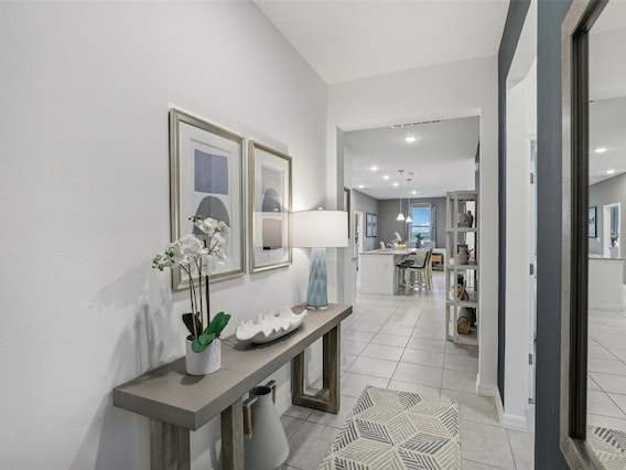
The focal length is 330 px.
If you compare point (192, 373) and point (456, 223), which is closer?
point (192, 373)

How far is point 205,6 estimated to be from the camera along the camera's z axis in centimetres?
174

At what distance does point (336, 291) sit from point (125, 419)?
207cm

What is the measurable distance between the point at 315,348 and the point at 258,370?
5.24 ft

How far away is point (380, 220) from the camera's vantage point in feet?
43.1

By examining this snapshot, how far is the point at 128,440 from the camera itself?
1320 mm

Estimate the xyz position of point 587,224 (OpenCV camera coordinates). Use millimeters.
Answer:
(703, -26, 822)

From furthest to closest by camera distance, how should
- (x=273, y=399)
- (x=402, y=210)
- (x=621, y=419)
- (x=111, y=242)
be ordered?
(x=402, y=210) → (x=273, y=399) → (x=111, y=242) → (x=621, y=419)

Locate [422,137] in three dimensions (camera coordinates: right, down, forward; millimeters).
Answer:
(1586, -1401, 4731)

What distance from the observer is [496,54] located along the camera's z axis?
2.55m

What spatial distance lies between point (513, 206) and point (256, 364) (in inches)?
76.3

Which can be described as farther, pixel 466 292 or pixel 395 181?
pixel 395 181

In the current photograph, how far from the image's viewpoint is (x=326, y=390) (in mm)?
2603

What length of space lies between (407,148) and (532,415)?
409 cm

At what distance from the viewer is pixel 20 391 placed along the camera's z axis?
3.39ft

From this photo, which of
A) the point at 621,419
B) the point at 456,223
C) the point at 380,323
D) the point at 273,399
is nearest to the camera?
the point at 621,419

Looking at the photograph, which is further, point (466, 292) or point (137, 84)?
point (466, 292)

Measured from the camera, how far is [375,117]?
9.78 ft

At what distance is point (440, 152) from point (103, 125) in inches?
213

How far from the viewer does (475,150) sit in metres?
5.48

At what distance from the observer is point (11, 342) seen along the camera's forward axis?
101cm

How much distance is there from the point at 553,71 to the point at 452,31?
1522mm

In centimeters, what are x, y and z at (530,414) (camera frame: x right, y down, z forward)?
(149, 123, 222)
